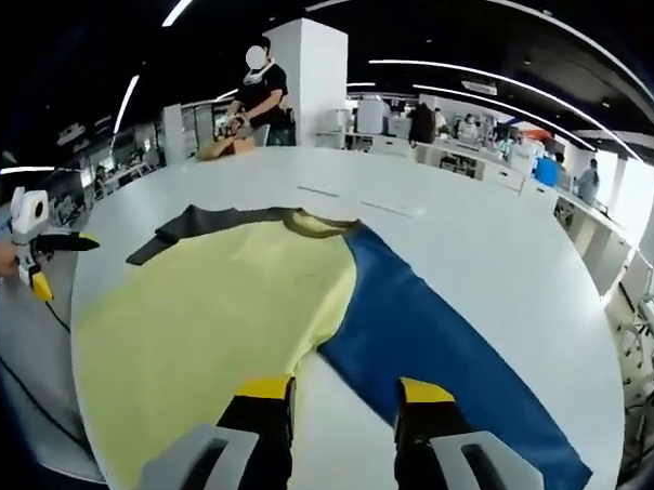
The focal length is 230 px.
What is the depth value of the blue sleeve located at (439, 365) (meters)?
0.151
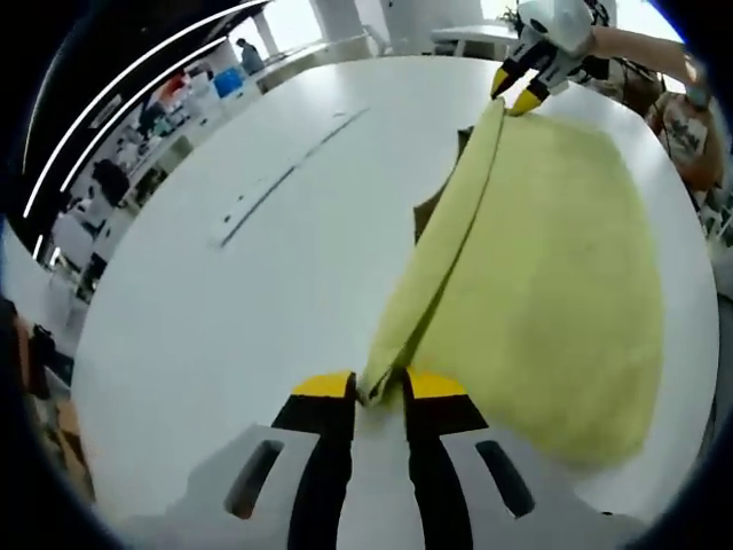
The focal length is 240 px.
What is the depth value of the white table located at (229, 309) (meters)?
0.179
